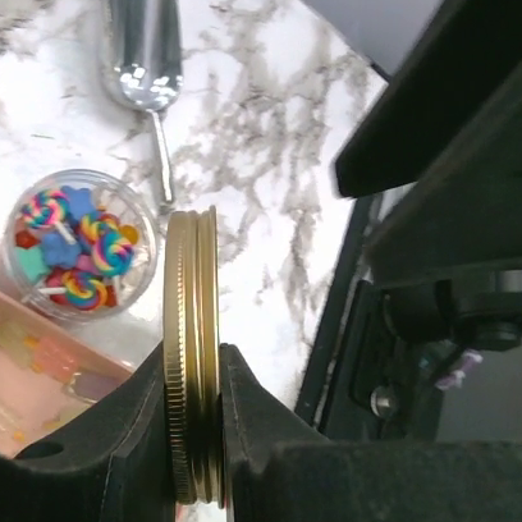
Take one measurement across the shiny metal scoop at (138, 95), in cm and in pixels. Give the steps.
True size ≈ 4.8 cm
Endpoints: (111, 95), (178, 95)
Size in the image = 178 − 111 = 67 px
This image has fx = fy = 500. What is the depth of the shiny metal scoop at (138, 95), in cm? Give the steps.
Distance = focal length × true size ÷ size in the image = 500 × 4.8 ÷ 67 = 35.8 cm
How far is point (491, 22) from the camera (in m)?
0.125
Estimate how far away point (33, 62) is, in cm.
33.8
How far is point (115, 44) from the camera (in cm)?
33.1
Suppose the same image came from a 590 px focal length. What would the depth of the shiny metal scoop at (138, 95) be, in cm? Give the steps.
Distance = focal length × true size ÷ size in the image = 590 × 4.8 ÷ 67 = 42.3 cm
